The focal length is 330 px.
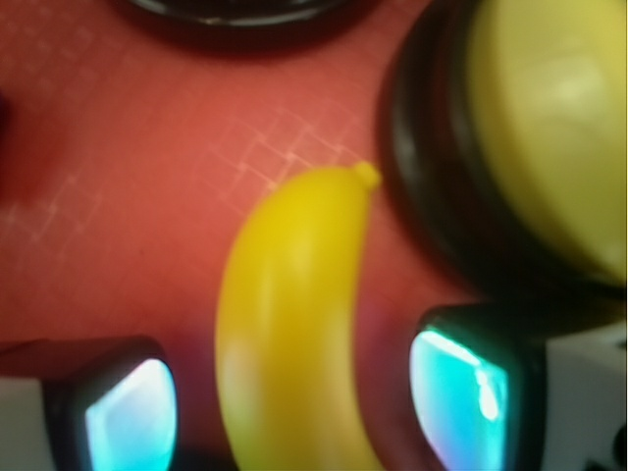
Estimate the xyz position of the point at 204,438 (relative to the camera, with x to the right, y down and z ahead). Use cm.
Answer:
(-2.1, 4.4, 7.0)

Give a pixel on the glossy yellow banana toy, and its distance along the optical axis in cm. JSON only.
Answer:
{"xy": [294, 333], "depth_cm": 5.3}

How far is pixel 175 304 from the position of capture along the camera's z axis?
0.072 m

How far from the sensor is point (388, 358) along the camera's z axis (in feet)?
0.241

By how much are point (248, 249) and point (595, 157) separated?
0.184 feet

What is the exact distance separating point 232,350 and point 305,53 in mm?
70

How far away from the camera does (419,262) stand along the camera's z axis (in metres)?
0.076

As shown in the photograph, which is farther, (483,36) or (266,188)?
(266,188)

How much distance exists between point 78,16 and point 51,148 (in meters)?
0.036

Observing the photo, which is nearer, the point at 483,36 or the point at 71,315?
the point at 483,36

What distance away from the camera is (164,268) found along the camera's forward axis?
0.072 meters

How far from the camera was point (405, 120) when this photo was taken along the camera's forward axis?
0.213ft

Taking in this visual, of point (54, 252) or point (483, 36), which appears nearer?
point (483, 36)

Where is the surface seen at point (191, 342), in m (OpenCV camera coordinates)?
(-0.024, 0.023, 0.071)

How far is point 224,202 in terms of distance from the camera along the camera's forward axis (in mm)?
74

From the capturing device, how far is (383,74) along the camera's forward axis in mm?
79

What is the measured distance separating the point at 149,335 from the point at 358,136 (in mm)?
66

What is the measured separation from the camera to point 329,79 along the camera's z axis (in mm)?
78
